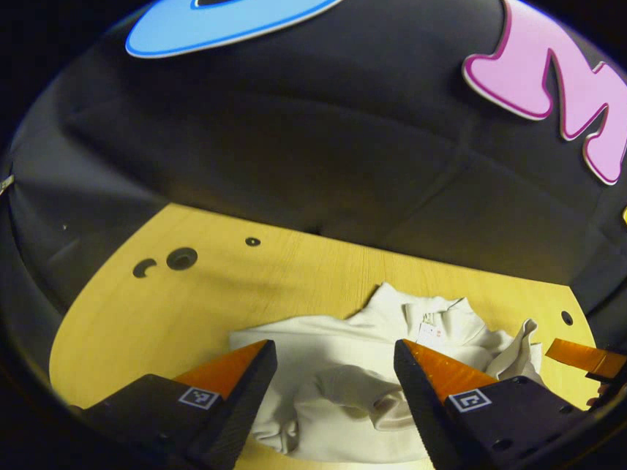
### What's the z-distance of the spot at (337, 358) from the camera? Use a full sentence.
The distance from the camera to the spot at (337, 358) is 9.9 inches.

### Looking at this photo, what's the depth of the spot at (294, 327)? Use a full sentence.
The range from the camera to the spot at (294, 327) is 11.3 inches.

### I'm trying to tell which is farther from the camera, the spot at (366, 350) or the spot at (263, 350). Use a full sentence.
Between the spot at (366, 350) and the spot at (263, 350), the one lying at greater depth is the spot at (366, 350).

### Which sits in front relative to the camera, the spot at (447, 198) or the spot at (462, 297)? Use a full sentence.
Depth-wise, of the spot at (447, 198) and the spot at (462, 297), the nearer is the spot at (447, 198).

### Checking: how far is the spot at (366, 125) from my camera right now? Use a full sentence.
From the lens, the spot at (366, 125) is about 8.1 inches away.

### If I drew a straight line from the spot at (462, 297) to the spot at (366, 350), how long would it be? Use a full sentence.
The direct distance between the spot at (462, 297) and the spot at (366, 350) works out to 8.9 inches.

